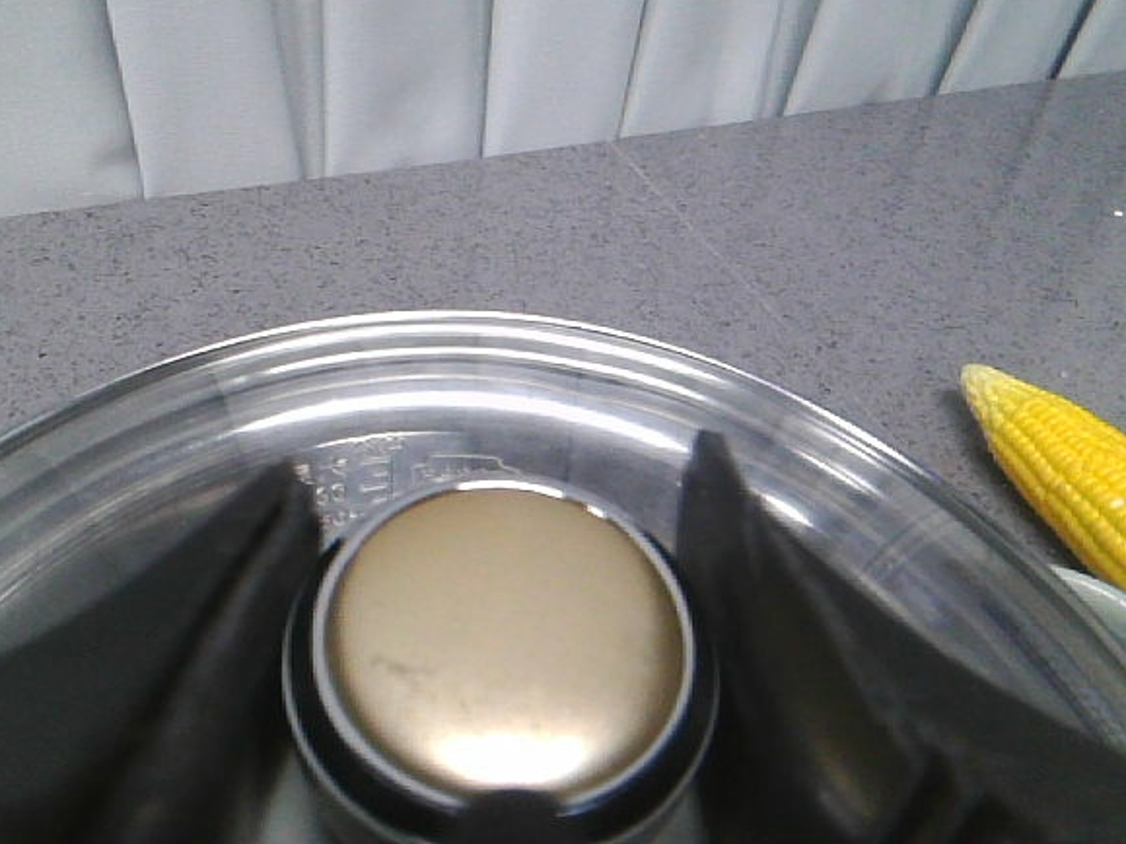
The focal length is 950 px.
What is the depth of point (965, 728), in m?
0.069
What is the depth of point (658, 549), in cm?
10.6
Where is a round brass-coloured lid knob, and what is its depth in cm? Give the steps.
Pixel: (508, 648)
Opposite edges: (323, 631), (689, 649)
Size in the image = √((689 - 323)² + (649 - 631)²) = 366 px
Actual size ≈ 3.7 cm
Depth = focal length × actual size / size in the image = 950 × 3.7 / 366 = 9.6 cm
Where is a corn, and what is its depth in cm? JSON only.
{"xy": [1074, 465], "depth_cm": 36.0}
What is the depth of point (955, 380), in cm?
44.7
